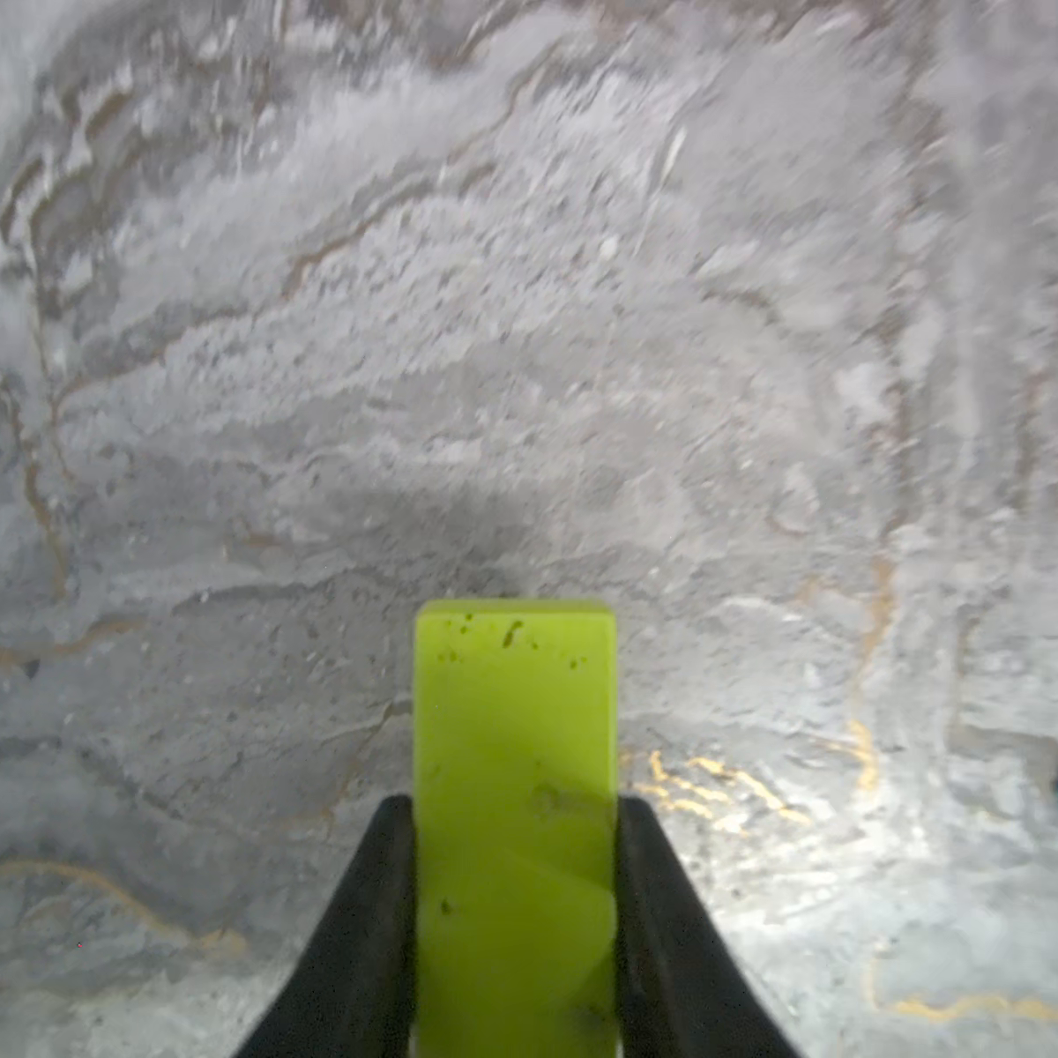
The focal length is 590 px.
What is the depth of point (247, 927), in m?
0.121
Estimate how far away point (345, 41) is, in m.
0.136
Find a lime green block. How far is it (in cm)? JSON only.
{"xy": [512, 659], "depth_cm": 8.3}
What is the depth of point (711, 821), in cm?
12.2
